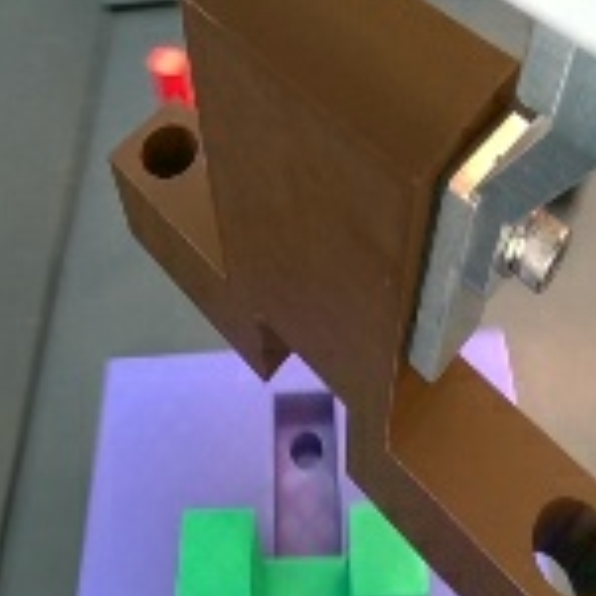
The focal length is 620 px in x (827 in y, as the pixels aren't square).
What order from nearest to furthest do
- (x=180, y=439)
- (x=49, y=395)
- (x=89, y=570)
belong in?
(x=89, y=570), (x=180, y=439), (x=49, y=395)

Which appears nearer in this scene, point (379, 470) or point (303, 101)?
point (303, 101)

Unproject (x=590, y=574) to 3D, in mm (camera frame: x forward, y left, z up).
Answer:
(171, -82, -58)

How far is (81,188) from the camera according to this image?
1.684ft

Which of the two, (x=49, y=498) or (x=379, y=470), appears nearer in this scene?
(x=379, y=470)

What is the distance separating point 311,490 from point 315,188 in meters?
0.226

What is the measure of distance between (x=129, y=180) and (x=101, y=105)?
37.1 cm

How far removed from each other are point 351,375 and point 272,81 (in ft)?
0.209

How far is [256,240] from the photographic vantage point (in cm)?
17.0

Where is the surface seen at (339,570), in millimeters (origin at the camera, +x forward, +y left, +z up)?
(287, -20, -96)

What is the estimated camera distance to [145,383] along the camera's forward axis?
0.355 m

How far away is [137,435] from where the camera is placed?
339mm

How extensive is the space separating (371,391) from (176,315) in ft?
0.998

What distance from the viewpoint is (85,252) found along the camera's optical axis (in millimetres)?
480

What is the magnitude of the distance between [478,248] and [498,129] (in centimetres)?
1.8

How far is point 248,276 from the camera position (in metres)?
0.185

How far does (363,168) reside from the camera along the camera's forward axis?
119 mm

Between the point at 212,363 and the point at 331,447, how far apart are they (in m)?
0.077

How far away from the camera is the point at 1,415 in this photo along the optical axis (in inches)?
15.53

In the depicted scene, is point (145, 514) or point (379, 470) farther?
point (145, 514)

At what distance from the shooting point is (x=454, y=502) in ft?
0.536

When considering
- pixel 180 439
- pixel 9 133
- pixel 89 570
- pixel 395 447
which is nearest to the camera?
pixel 395 447

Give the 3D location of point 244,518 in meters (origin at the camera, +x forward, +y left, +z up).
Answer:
(0.256, 0.022, -0.069)
